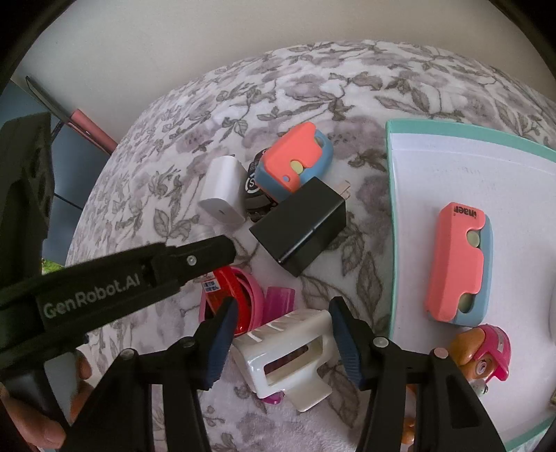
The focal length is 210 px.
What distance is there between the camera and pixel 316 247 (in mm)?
126

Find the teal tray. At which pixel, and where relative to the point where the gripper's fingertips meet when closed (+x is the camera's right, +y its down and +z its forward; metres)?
(414, 243), offset (0.083, -0.037, -0.012)

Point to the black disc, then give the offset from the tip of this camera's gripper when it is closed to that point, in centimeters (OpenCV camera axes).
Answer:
[255, 188], offset (-2.0, -7.7, 2.0)

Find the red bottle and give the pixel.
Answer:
[230,292]

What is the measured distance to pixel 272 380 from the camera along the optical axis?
0.095m

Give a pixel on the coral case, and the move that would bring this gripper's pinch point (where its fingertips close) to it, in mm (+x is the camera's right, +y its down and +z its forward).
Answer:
(295, 162), offset (8, -92, 7)

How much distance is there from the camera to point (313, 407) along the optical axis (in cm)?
10.8

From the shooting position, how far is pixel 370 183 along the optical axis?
0.145 metres

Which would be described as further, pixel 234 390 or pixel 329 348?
pixel 234 390

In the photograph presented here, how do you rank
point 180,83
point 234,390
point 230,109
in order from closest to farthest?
point 234,390 < point 230,109 < point 180,83

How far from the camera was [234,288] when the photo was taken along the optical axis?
132mm

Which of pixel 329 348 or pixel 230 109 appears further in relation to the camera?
pixel 230 109

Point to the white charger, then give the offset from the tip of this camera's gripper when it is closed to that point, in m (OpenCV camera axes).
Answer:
(223, 191), offset (-0.042, -0.075, 0.017)

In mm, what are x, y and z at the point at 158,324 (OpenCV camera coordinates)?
(-125, 80, 179)

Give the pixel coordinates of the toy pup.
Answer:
(484, 351)

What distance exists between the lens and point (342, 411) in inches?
3.96

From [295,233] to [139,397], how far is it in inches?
4.05

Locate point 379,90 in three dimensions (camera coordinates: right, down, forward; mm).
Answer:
(106, -167, 168)

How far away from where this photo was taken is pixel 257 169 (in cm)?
13.4

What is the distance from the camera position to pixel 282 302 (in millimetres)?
132

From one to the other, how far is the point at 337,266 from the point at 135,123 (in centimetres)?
82.4

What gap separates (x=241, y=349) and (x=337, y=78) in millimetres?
295
